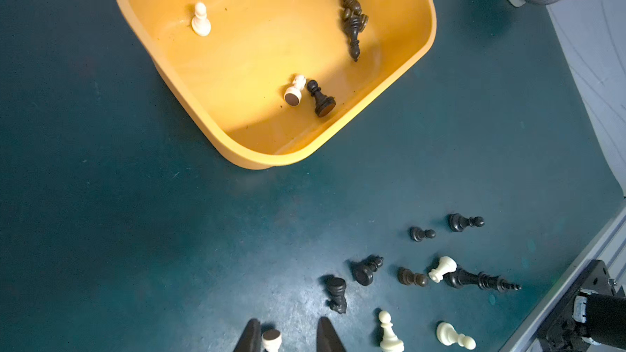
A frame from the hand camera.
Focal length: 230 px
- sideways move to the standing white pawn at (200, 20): 73 millimeters left
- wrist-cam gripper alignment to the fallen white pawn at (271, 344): 13 millimeters left, then 88 millimeters down
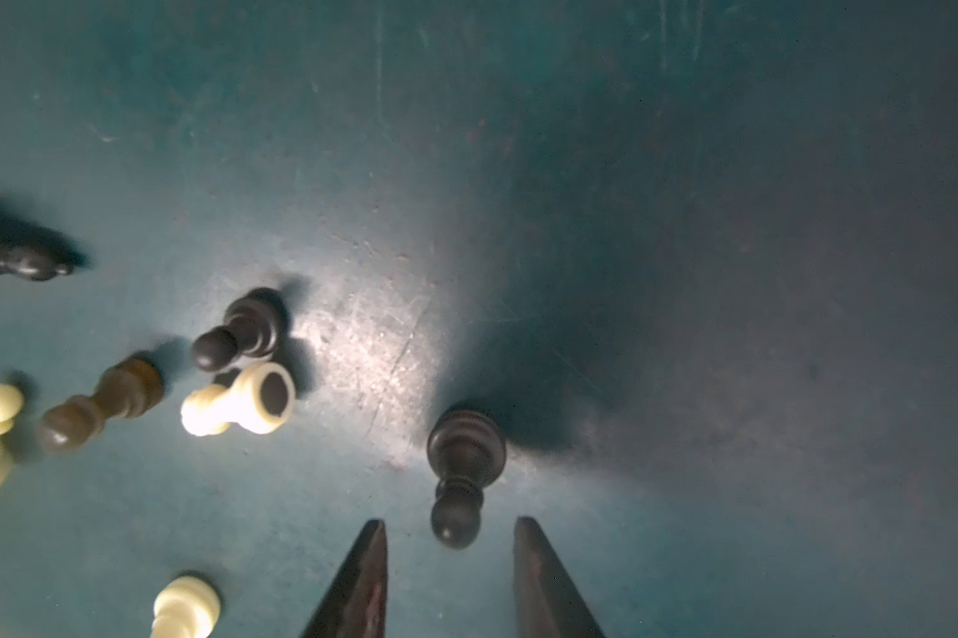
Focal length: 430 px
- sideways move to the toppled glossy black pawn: 6 millimeters right
